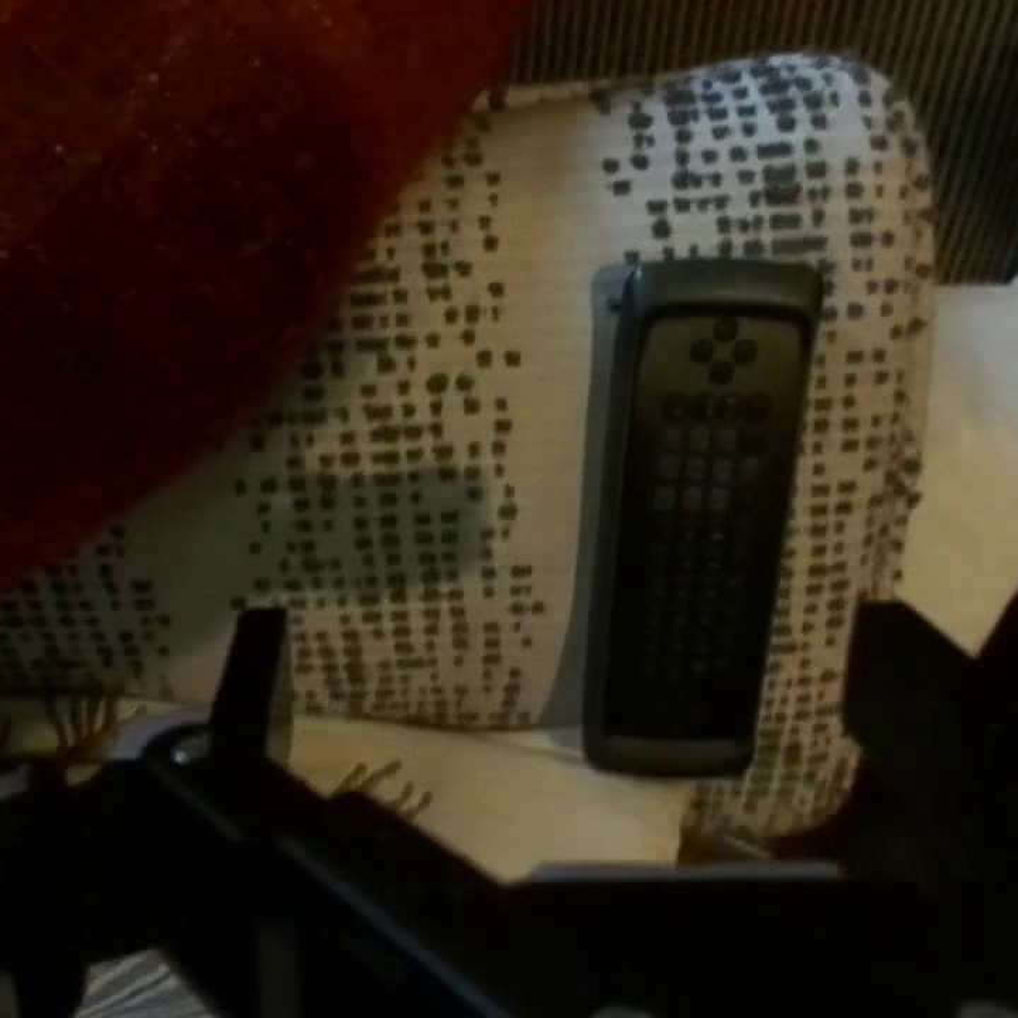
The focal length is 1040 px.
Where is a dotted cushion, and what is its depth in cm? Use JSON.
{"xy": [382, 511], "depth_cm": 31.8}
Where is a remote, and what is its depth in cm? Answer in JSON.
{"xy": [716, 316], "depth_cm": 28.4}
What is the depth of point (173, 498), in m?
0.321
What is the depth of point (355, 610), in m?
0.333
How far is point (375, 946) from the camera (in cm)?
8.1
